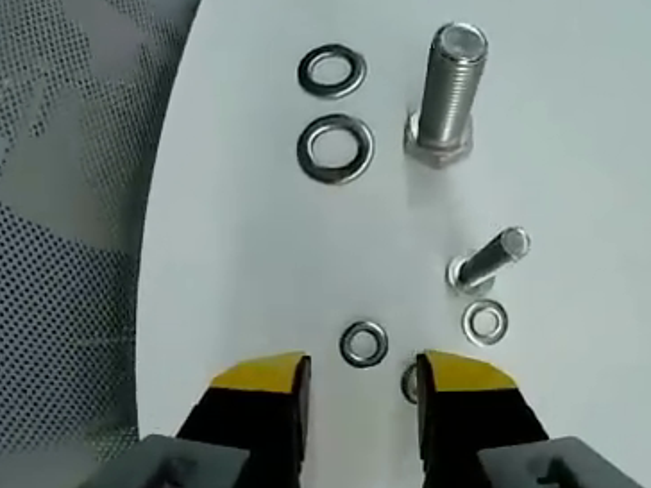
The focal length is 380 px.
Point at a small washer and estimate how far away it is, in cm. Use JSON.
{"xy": [365, 326], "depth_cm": 14.5}
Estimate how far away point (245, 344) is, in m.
0.146
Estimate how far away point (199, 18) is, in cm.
22.2
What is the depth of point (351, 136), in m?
0.176
